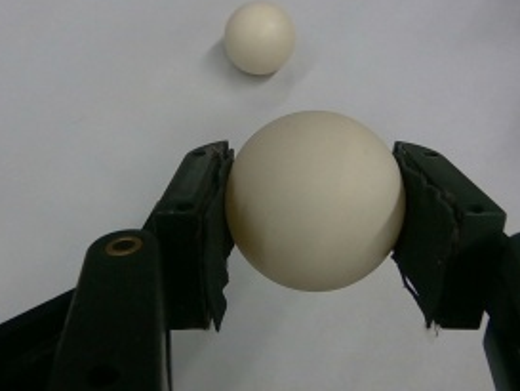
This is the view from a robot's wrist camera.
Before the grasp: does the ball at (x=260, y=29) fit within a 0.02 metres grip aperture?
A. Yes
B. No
B

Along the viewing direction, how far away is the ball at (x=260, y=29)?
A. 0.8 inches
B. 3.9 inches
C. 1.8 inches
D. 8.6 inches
D

